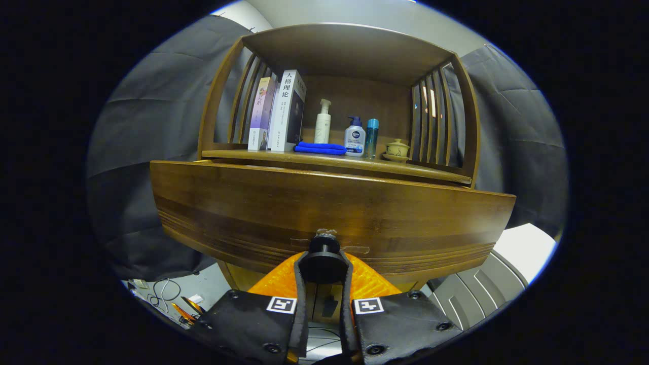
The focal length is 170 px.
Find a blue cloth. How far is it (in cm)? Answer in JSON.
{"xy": [327, 148], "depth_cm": 45.9}
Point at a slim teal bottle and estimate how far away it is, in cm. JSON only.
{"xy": [372, 123], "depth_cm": 48.1}
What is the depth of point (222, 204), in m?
0.147
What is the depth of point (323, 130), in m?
0.507
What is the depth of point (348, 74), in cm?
48.5
